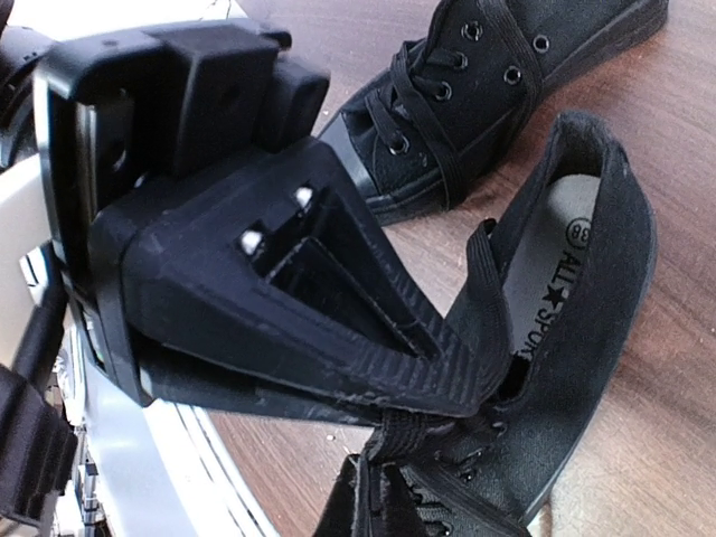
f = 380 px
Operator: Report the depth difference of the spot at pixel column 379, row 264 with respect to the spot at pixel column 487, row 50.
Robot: around -2.1 inches
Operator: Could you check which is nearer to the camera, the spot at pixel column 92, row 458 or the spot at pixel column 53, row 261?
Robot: the spot at pixel column 53, row 261
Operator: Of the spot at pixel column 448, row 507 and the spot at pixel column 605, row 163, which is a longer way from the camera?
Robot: the spot at pixel column 448, row 507
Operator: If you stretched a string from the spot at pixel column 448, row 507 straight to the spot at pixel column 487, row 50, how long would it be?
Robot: around 7.4 inches
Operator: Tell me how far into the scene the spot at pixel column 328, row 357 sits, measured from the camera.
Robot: around 2.6 inches
